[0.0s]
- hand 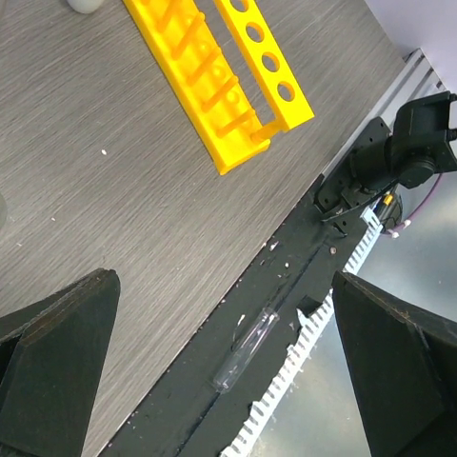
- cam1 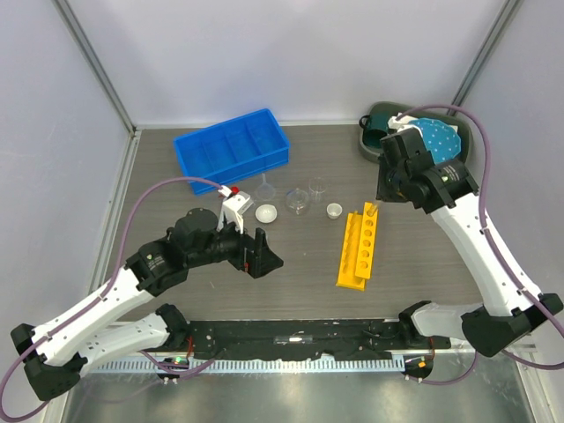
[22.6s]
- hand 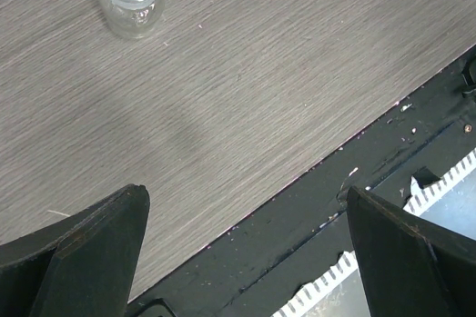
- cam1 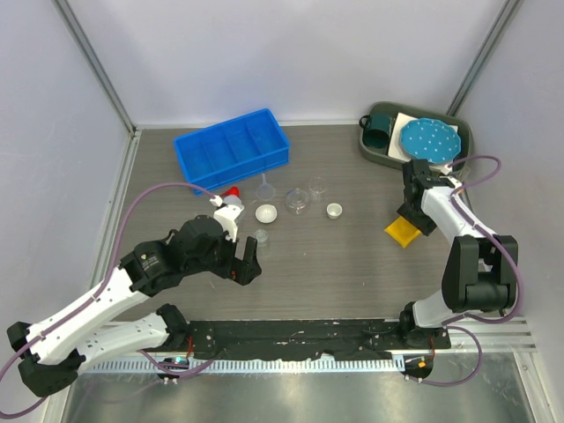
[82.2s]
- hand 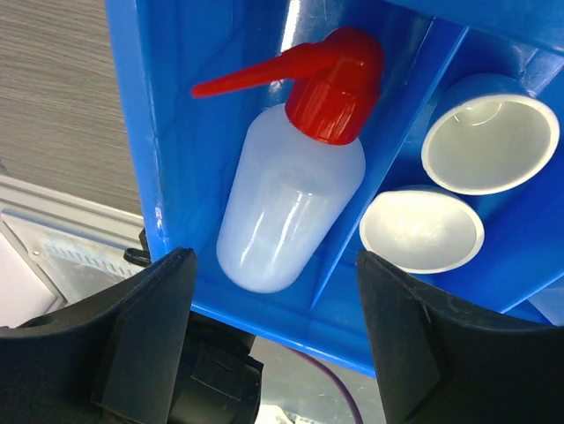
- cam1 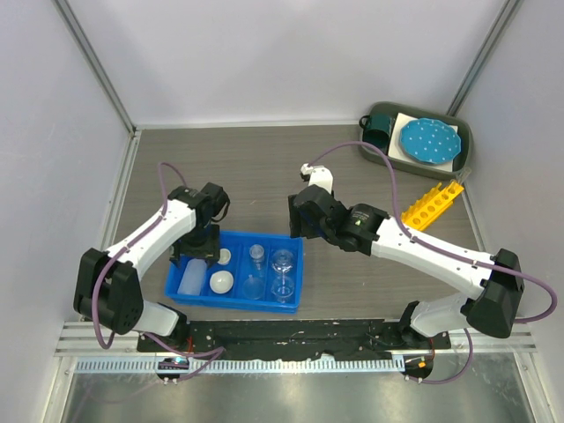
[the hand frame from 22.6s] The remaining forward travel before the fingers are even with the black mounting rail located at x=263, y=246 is 0.07 m.
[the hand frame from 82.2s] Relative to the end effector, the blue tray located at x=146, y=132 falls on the left.
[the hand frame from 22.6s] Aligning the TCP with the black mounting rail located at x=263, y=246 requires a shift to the right.
